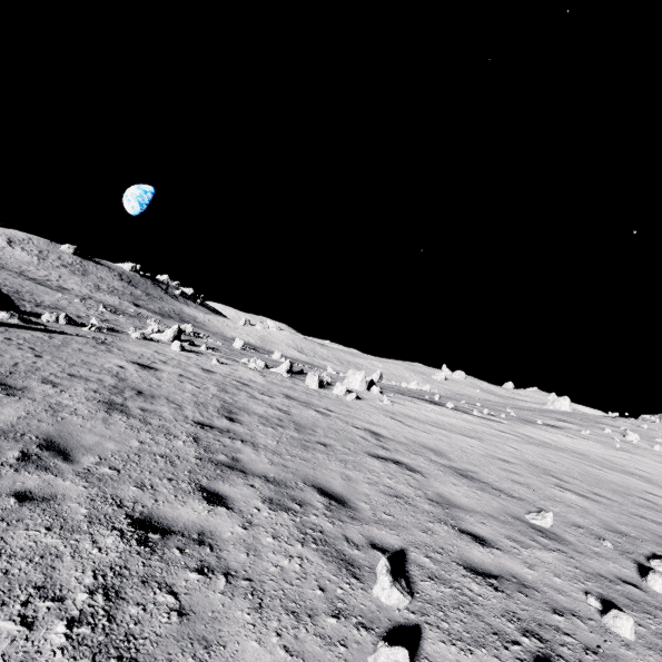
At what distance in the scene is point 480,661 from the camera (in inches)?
123

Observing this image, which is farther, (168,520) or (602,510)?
(602,510)

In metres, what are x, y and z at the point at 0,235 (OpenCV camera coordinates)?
(-65.97, -18.83, 70.48)

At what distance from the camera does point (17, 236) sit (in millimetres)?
74440

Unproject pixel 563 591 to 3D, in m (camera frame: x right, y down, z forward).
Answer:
(3.08, 3.48, 4.70)

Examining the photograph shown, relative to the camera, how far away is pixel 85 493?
13.3ft

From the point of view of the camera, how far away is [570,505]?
8.65m

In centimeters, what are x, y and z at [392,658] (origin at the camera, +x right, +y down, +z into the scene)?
(47, 256, 272)

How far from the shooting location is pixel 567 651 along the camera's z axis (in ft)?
11.6

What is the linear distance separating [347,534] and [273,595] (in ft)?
5.47

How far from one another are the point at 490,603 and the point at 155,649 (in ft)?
11.6

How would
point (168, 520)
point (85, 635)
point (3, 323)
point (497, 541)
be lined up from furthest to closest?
1. point (3, 323)
2. point (497, 541)
3. point (168, 520)
4. point (85, 635)

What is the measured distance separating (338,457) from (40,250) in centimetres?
9195

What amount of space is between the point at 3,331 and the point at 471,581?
15.8 metres

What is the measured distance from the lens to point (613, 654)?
3.68 m

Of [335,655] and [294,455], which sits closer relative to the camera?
[335,655]

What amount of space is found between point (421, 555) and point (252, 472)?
2881 millimetres

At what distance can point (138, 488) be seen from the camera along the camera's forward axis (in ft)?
14.6

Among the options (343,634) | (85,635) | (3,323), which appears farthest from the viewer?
(3,323)

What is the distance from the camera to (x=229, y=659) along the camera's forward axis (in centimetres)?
251

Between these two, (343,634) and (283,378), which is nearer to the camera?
(343,634)

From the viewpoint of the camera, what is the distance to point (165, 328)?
36943mm

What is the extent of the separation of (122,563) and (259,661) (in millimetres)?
1520
